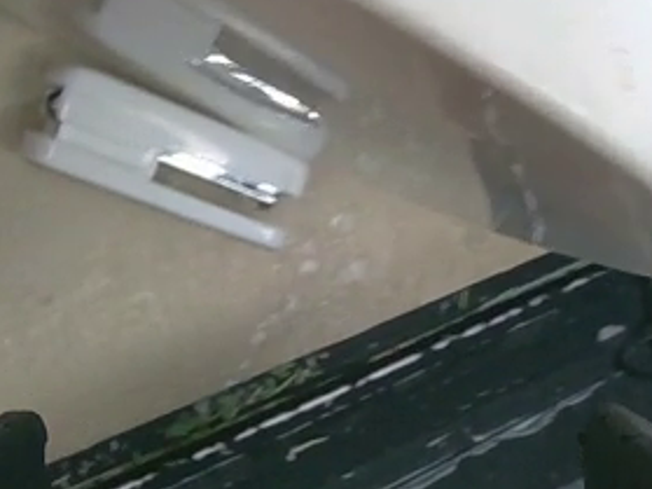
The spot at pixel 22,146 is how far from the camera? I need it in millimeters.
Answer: 330mm.
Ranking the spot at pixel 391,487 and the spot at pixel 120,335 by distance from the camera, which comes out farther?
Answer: The spot at pixel 391,487.
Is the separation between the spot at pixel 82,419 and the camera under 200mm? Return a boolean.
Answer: False
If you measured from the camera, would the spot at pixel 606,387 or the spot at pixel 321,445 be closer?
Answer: The spot at pixel 321,445.
